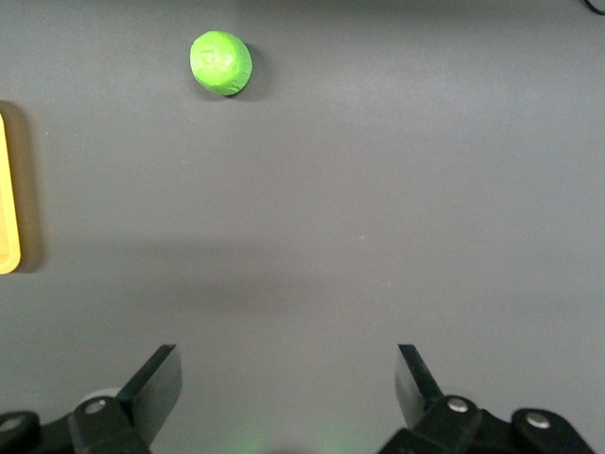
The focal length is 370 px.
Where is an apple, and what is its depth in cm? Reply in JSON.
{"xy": [222, 61], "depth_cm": 44.2}
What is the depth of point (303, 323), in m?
0.598
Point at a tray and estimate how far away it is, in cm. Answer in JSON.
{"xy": [8, 189], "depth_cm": 53.2}
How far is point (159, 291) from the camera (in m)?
0.589
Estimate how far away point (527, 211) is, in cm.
54.9
